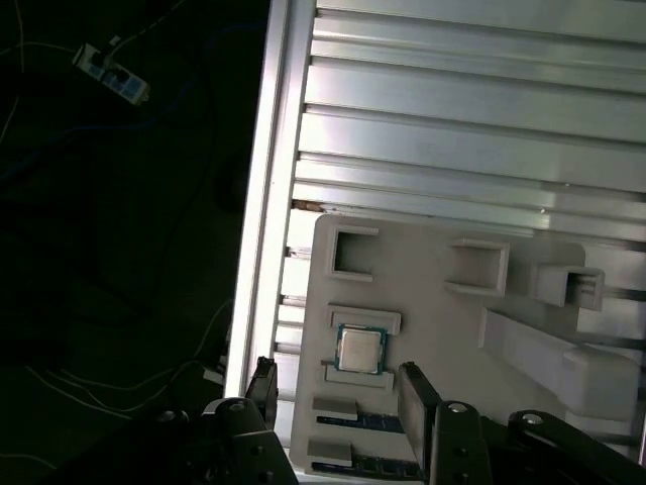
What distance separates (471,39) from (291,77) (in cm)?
15.1

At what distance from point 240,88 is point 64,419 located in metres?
1.146

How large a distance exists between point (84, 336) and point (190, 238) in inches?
17.59

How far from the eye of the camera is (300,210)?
0.331m

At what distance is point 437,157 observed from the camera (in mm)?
326

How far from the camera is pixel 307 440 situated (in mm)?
323

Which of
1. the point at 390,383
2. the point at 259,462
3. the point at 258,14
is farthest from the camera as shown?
the point at 258,14

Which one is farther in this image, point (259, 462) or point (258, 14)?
point (258, 14)

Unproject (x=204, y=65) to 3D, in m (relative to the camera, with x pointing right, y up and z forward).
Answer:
(-0.348, 0.552, 1.186)

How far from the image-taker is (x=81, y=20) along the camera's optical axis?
1.193 metres

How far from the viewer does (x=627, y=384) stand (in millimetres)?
180

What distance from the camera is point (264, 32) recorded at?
1.181 metres

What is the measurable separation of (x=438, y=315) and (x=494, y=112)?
17.1 centimetres

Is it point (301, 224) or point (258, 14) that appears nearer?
point (301, 224)

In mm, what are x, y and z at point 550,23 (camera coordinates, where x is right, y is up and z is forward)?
(186, 183, 320)

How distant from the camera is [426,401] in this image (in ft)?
0.386

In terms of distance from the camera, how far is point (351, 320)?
315 millimetres
